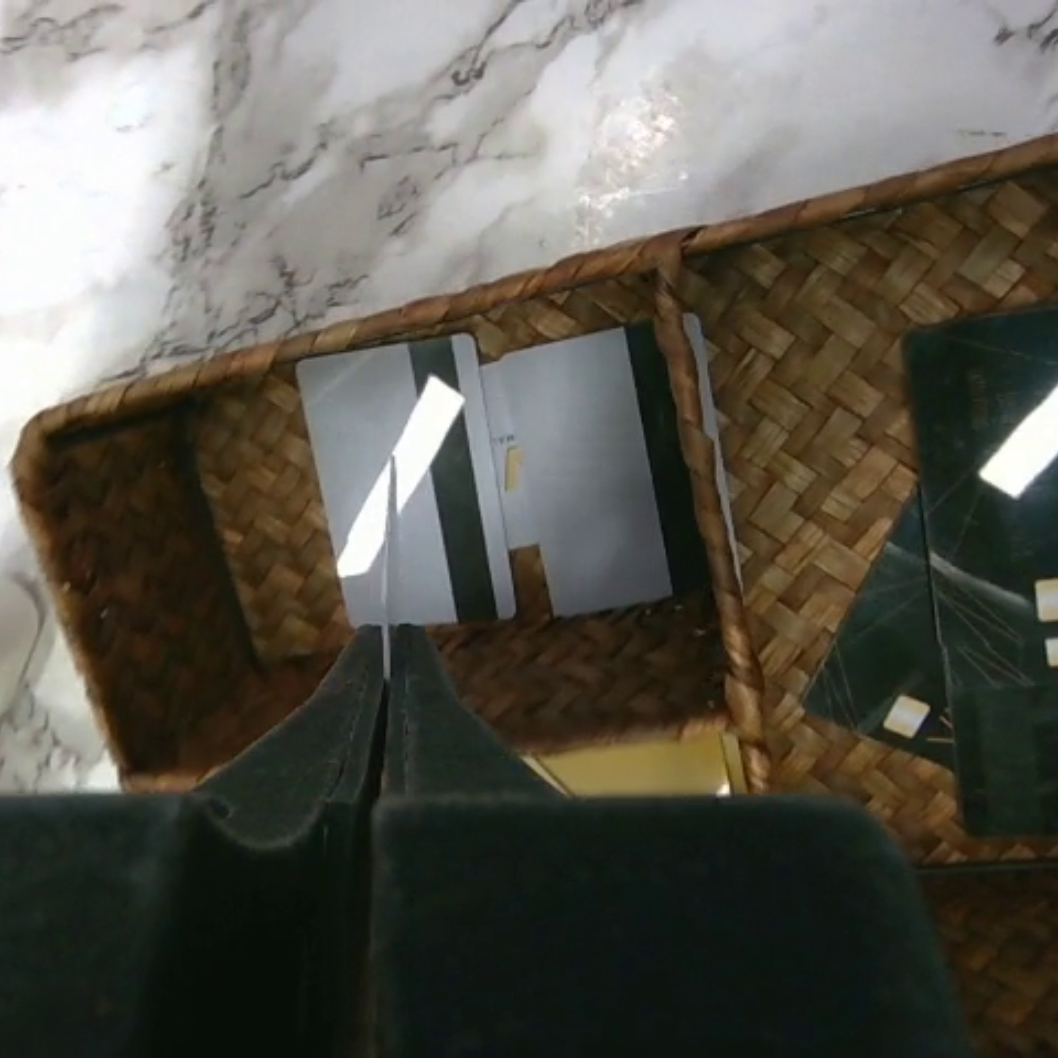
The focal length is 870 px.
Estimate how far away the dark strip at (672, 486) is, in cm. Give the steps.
True span ≈ 7.5 cm
Endpoints: (641, 325), (693, 589)
Span in pixels = √((693 − 641)² + (589 − 325)²) = 269 px
Depth = focal length × true span / span in pixels = 870 × 7.5 / 269 = 24.3 cm
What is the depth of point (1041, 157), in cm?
13.5
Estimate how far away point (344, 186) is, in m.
0.242
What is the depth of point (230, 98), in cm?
24.3
